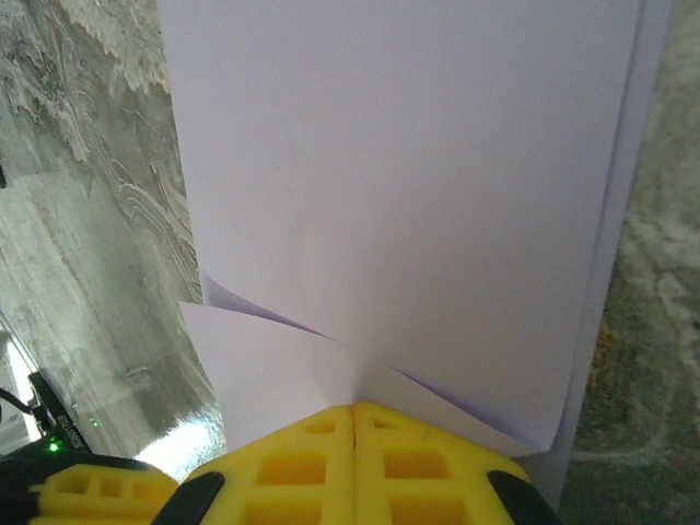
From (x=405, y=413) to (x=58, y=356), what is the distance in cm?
33.9

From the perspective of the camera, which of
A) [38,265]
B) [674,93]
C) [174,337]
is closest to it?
[674,93]

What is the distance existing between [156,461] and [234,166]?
189 mm

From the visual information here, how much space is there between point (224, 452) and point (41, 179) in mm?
168

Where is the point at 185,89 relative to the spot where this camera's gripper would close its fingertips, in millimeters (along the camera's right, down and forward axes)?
(-41, -77, 9)

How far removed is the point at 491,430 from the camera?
7.0cm

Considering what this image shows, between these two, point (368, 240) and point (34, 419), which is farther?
point (34, 419)

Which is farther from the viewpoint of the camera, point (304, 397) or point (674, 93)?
point (304, 397)

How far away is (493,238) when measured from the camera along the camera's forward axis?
6.1 centimetres

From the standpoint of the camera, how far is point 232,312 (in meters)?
0.116

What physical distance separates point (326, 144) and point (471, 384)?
49 millimetres

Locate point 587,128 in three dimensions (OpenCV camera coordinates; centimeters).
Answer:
(2.8, -1.6, 5.0)

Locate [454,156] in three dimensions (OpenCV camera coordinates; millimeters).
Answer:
(15, -15, 62)

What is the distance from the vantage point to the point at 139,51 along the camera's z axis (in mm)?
113

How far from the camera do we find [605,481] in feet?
0.199

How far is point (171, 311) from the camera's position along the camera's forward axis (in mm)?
149

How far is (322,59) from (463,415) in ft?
0.216

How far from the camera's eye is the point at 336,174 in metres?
0.078

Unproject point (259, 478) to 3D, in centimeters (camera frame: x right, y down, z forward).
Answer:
(-1.4, 3.3, 6.6)

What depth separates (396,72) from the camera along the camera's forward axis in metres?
0.064

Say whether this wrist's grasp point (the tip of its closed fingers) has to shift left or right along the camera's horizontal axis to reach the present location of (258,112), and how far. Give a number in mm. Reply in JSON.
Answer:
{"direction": "left", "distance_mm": 20}

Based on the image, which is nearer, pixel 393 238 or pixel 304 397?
pixel 393 238

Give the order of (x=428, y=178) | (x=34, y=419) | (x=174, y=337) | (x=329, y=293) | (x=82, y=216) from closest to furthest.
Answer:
(x=428, y=178)
(x=329, y=293)
(x=174, y=337)
(x=82, y=216)
(x=34, y=419)

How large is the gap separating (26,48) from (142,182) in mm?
97

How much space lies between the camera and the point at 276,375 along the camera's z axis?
0.367 feet

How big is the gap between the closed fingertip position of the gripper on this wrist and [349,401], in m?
0.005

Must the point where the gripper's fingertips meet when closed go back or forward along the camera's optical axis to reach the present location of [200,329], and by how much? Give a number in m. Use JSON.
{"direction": "forward", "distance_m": 0.040}
